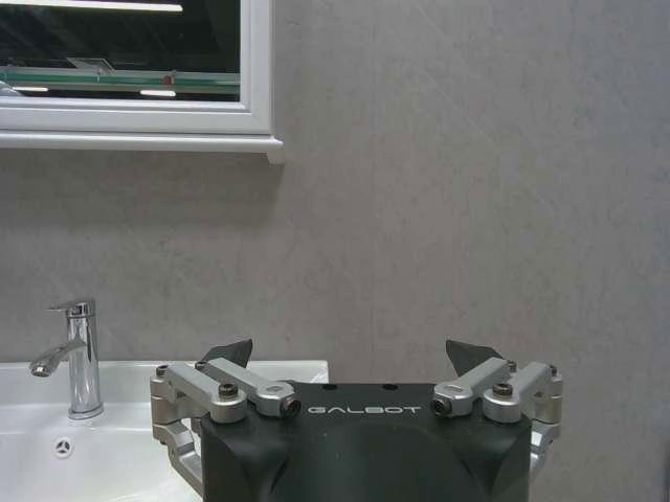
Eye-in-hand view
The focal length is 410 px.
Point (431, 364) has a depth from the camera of 77.7 centimetres.
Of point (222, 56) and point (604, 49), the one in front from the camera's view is point (222, 56).
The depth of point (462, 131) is 77.0 centimetres.
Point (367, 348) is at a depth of 76.9 centimetres.
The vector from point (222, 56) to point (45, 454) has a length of 67.2 centimetres.
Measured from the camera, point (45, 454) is 60.5 centimetres away.
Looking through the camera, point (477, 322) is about 77.9 centimetres away.
